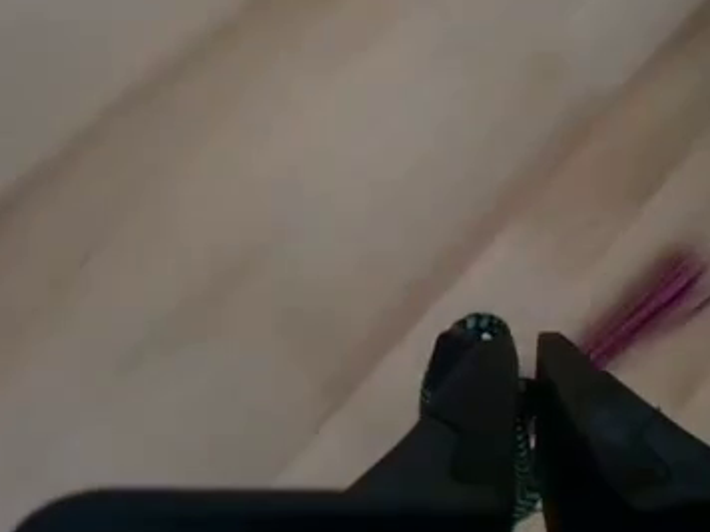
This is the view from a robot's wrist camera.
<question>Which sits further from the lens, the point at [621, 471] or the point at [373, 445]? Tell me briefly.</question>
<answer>That's the point at [373, 445].</answer>
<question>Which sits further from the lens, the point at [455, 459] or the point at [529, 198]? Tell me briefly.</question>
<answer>That's the point at [529, 198].</answer>
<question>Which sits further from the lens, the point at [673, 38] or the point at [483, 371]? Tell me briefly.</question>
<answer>That's the point at [673, 38].</answer>
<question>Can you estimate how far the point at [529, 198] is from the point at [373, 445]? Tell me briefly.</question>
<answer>Around 12.9 centimetres, point to point.</answer>
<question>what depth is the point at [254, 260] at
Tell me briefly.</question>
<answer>The point at [254, 260] sits about 26.1 centimetres away.</answer>
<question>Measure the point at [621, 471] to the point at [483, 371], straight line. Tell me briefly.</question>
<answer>My estimate is 2.9 centimetres.</answer>
